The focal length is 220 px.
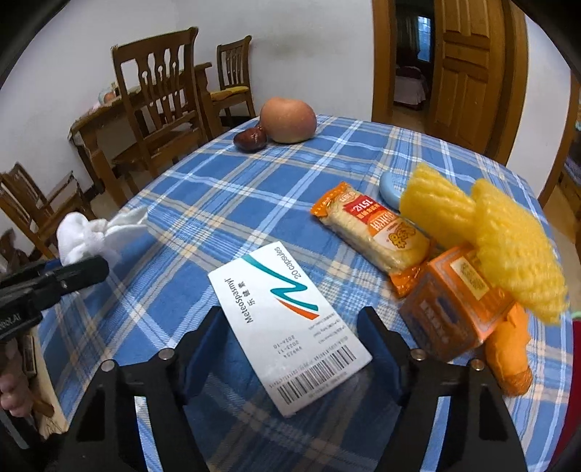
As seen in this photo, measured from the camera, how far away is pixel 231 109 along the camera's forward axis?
69.36 inches

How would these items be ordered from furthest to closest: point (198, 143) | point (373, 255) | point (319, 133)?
point (198, 143), point (319, 133), point (373, 255)

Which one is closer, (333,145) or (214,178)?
(214,178)

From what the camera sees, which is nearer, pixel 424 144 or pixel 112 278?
pixel 112 278

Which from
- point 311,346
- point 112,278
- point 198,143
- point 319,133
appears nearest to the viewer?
point 311,346

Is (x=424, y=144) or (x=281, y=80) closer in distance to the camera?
(x=424, y=144)

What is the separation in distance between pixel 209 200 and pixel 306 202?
0.318 ft

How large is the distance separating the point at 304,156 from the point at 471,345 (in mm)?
246

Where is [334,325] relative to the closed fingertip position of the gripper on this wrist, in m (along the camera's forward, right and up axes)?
(-0.029, 0.019, 0.002)

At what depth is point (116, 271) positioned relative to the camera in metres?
0.162

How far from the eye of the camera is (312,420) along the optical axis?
8.6 cm

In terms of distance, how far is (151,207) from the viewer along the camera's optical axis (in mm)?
219

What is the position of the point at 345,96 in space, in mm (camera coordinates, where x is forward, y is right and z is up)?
(1216, 372, 1062)

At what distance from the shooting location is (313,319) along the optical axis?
0.103 metres

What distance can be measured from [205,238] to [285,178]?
0.103 metres

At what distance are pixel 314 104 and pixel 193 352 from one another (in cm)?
174.9

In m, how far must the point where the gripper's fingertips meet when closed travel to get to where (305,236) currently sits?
0.061

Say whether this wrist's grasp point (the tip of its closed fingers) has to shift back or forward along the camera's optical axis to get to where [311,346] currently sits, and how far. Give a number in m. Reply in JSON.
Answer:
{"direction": "back", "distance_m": 0.035}

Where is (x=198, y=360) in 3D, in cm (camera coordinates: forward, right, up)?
(7.4, -3.6, -4.2)

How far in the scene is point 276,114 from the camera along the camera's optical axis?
242 millimetres

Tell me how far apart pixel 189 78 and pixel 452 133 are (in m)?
1.920

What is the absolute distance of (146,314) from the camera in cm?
13.2

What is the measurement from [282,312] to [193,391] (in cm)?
5.7

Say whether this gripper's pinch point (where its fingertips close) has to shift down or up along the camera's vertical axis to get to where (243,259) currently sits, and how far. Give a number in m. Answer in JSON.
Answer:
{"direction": "up", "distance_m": 0.032}

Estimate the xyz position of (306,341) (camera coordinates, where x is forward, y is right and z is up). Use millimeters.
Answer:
(96, 7, -40)

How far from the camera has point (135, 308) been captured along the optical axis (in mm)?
136

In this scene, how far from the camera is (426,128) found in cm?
163.9
